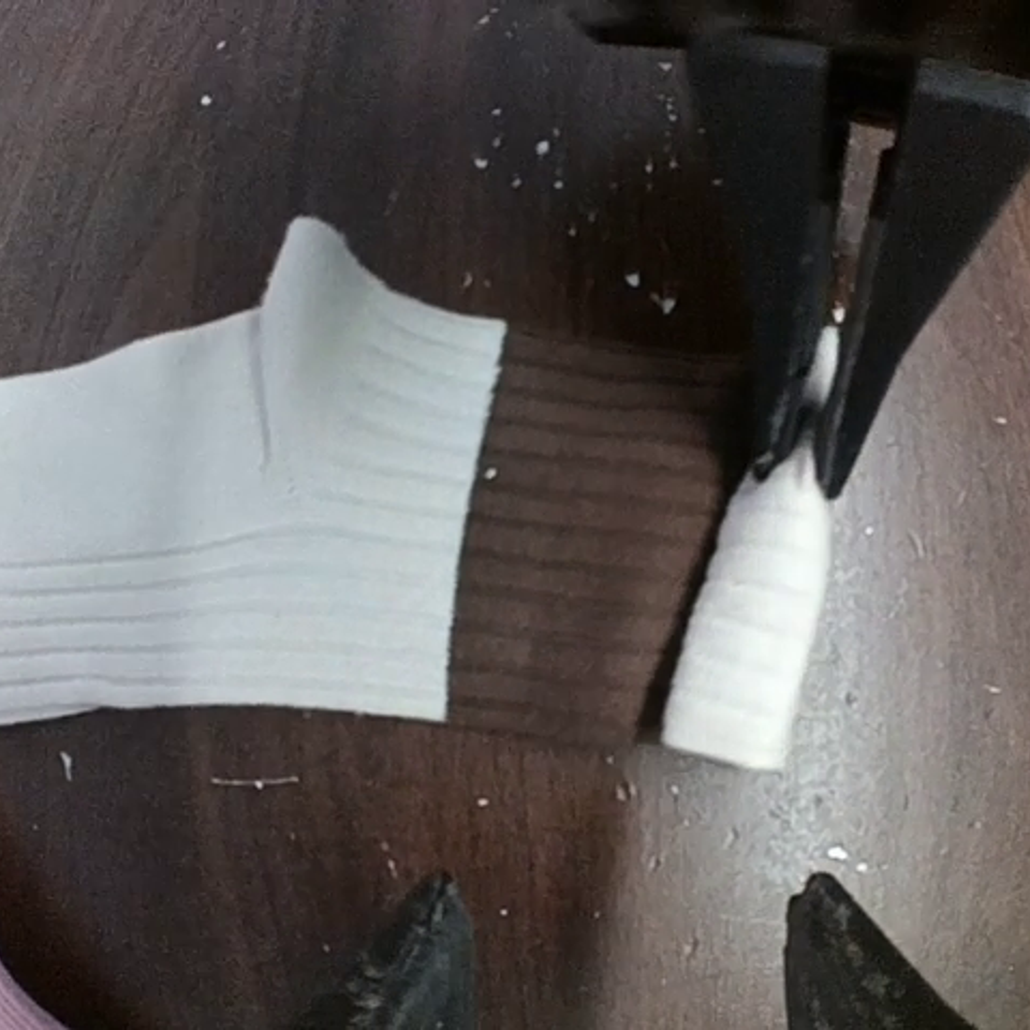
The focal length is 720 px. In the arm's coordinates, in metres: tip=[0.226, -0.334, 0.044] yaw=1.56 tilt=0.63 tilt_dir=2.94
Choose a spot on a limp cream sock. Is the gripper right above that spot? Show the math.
Limp cream sock: at (213, 513)
Spot straight below the gripper: (603, 851)
Offset right in the image ≈ -0.077 m
Offset up in the image ≈ 0.062 m
Image right, in the arm's axes = (cos(yaw), sin(yaw)) = (cos(1.56), sin(1.56)) = (0.011, 1.000)
Image up, in the arm's axes = (-sin(yaw), cos(yaw)) = (-1.000, 0.011)
Move = offset right · image right + offset up · image up = -0.077 · (0.011, 1.000) + 0.062 · (-1.000, 0.011) = (-0.063, -0.076) m
New position = tip + move = (0.226, -0.334) + (-0.063, -0.076) = (0.163, -0.410) m
Distance to move = √((-0.063)² + (-0.076)²) = 0.099 m
Lined up (within 0.02 m)? 0.099 ≥ 0.02, so no
